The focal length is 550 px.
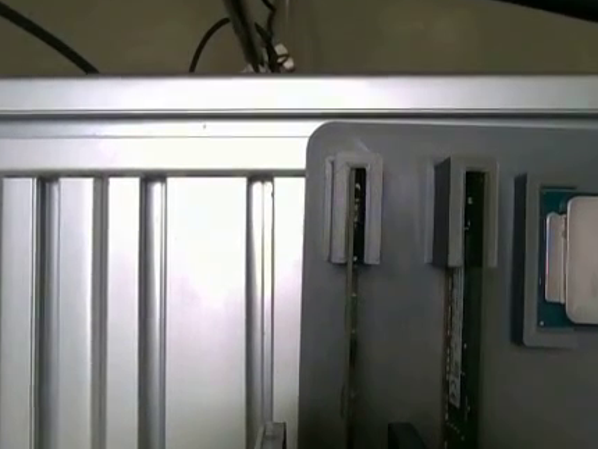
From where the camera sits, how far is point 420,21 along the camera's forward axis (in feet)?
3.448

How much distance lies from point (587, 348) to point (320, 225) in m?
0.101

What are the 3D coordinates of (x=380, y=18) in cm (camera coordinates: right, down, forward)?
(15.5, -39.3, 105.2)

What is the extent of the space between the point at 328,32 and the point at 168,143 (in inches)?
36.10

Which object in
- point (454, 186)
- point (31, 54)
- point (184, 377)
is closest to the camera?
point (454, 186)

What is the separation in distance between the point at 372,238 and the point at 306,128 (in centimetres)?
5.6

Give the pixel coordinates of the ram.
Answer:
[352, 313]

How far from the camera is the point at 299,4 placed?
1.055m

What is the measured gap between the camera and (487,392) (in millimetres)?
187

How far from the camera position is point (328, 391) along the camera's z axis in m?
0.189

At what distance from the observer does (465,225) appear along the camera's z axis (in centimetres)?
17.0

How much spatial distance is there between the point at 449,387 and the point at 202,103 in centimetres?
13.4

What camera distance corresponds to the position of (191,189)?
203mm

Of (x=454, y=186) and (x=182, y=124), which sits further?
(x=182, y=124)

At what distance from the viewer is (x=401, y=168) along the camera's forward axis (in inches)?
7.55

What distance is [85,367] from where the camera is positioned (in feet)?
0.656

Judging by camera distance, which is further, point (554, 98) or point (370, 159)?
point (554, 98)

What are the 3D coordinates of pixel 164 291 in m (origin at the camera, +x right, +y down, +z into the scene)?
(-0.050, 0.025, 0.202)
